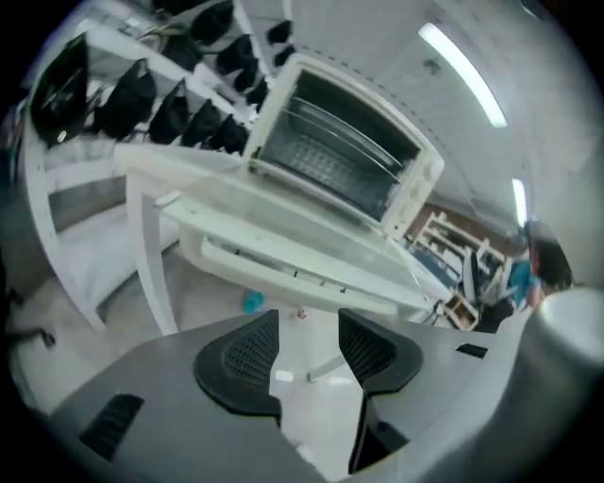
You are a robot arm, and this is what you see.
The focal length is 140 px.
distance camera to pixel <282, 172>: 26.5 cm.
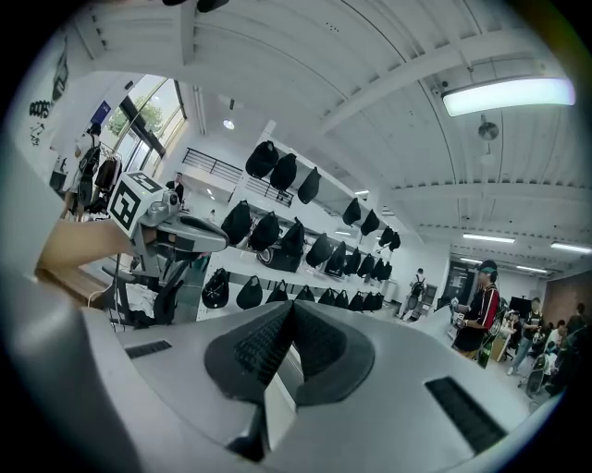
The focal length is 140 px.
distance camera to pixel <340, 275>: 163.8 cm.
